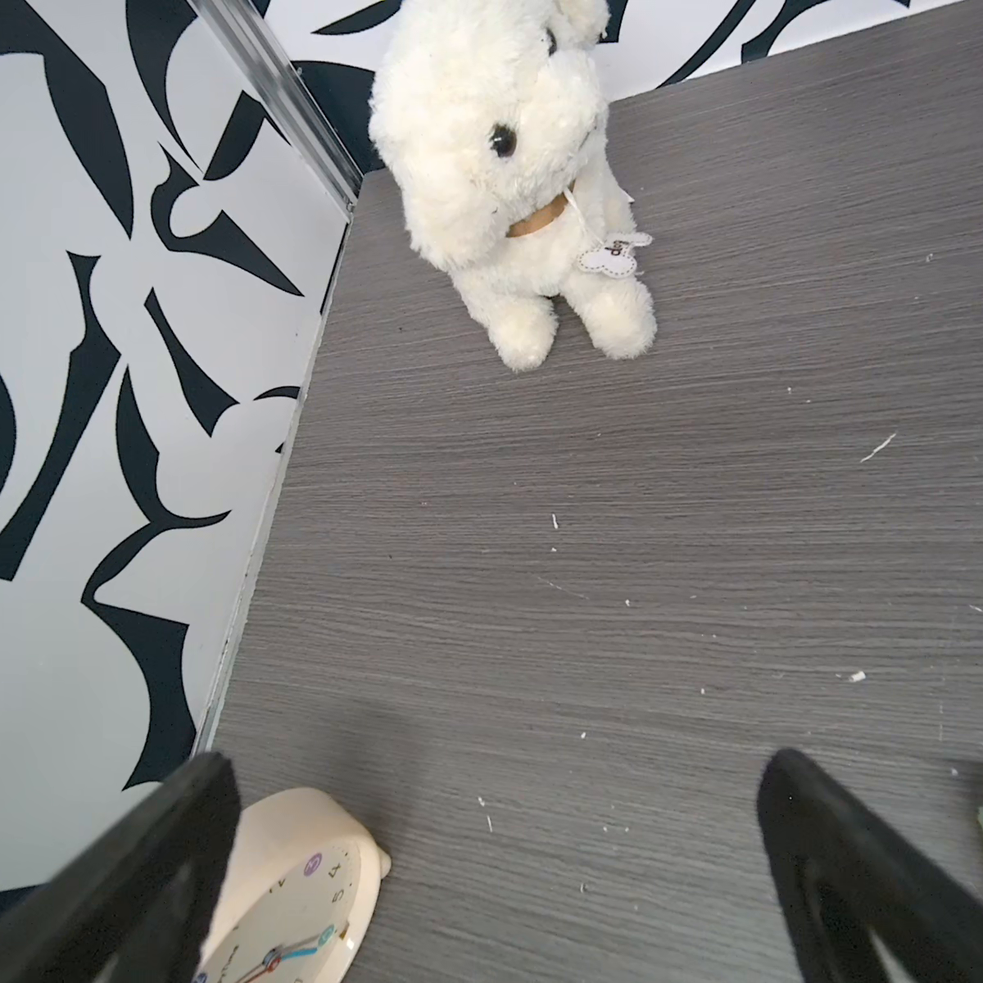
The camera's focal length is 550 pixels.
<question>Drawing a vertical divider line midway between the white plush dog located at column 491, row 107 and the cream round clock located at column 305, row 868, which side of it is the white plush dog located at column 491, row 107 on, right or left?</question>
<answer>Right</answer>
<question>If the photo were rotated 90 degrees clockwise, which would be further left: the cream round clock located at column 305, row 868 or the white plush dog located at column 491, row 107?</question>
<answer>The cream round clock</answer>
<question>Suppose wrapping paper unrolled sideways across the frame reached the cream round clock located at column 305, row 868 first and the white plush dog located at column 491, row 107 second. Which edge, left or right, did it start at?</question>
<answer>Left</answer>
